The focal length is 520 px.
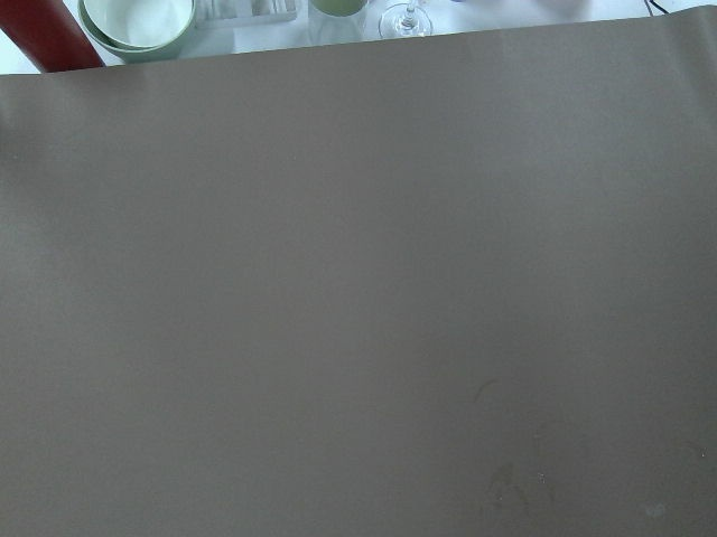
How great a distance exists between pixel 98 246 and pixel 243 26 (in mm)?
349

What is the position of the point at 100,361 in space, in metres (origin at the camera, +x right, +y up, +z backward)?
(-0.235, -0.082, -0.473)

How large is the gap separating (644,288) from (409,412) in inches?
10.55

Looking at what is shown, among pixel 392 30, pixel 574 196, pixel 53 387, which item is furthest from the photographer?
pixel 392 30

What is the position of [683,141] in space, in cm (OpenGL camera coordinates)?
(35.2, 14.1, -56.2)

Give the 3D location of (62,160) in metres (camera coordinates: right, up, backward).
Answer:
(-0.295, 0.111, -0.516)

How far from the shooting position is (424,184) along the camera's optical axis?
0.53 metres

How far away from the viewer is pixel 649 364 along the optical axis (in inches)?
19.79

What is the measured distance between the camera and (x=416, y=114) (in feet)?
1.81

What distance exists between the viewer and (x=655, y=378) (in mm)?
500

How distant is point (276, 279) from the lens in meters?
0.50

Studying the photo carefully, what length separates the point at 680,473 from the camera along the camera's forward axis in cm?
48.1

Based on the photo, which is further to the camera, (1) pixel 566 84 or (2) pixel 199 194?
(1) pixel 566 84

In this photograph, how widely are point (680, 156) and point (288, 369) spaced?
47.0 cm

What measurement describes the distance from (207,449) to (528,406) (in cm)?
29.5

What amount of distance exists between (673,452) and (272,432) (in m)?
0.37

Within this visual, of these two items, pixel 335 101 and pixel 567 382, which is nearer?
pixel 567 382

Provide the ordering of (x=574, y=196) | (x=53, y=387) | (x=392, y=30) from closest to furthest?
(x=53, y=387), (x=574, y=196), (x=392, y=30)

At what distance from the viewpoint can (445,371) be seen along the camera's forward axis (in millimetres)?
490

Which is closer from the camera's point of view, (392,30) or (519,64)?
(519,64)

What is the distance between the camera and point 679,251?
0.53 metres

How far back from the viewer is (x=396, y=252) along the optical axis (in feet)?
1.69

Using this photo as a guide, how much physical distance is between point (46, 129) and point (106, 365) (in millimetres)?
250
